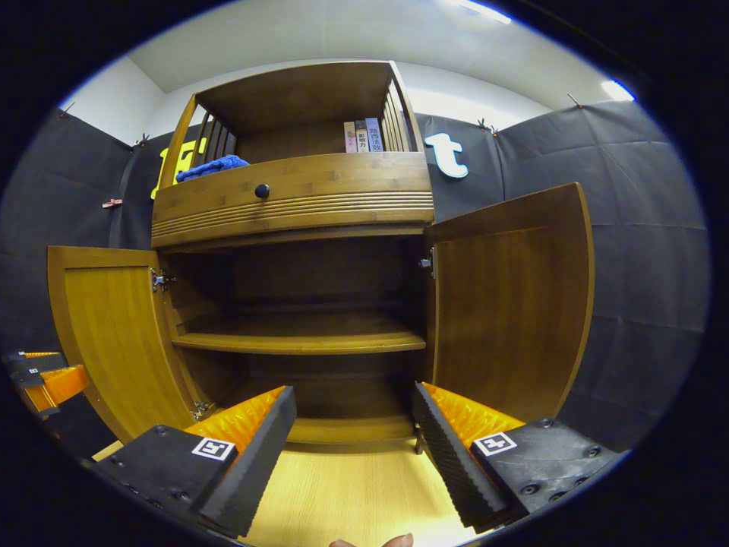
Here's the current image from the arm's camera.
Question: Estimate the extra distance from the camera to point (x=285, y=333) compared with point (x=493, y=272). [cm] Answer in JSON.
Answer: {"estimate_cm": 26.5}

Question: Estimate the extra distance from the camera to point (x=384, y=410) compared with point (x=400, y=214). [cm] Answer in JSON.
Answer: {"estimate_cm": 18.9}

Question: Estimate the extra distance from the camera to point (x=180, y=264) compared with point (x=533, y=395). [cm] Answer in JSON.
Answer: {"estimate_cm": 30.9}

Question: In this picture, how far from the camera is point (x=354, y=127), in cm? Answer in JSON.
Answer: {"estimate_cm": 61.7}

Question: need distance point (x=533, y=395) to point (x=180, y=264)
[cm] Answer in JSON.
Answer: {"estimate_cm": 70.2}

